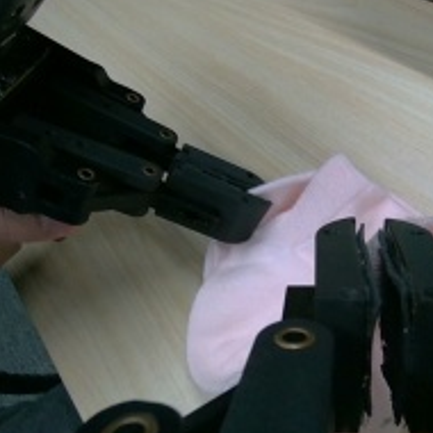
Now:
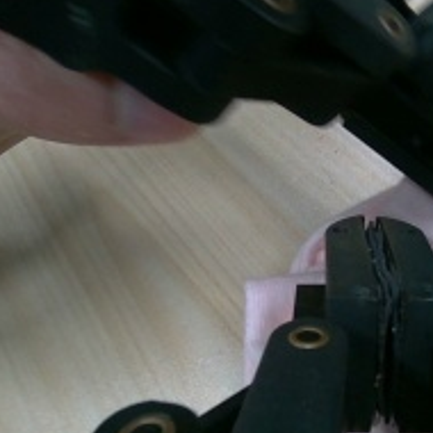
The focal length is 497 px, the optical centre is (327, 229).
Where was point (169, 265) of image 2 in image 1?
[190, 268]
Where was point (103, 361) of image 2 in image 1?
[149, 330]
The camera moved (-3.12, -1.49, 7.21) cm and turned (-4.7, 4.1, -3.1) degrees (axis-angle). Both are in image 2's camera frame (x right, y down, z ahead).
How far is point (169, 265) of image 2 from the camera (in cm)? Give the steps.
Same point in image 1: (190, 268)
Lens distortion: small
With the camera's turn undone = (190, 268) rotated by (4.7, -4.1, 3.1) degrees = (150, 219)
Shift in y = 219 − 265 = -46 px
Pixels from centre = 219 − 229 = -10 px
Depth = (focal length × move down − pixels from centre × move ahead) ÷ shift = (497 × (-1.49) − (-10) × 7.21) ÷ (-46) = (-740.53 − (-72.1)) ÷ (-46) = -668.43 ÷ (-46) = 14.5 cm
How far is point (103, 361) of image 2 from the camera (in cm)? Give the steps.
Same point in image 1: (149, 330)
Lens distortion: small
With the camera's turn undone = (149, 330) rotated by (4.7, -4.1, 3.1) degrees = (106, 280)
Shift in y = 280 − 361 = -81 px
Pixels from centre = 280 − 229 = 51 px
Depth = (focal length × move down − pixels from centre × move ahead) ÷ shift = (497 × (-1.49) − 51 × 7.21) ÷ (-81) = (-740.53 − 367.71) ÷ (-81) = -1108.24 ÷ (-81) = 13.7 cm
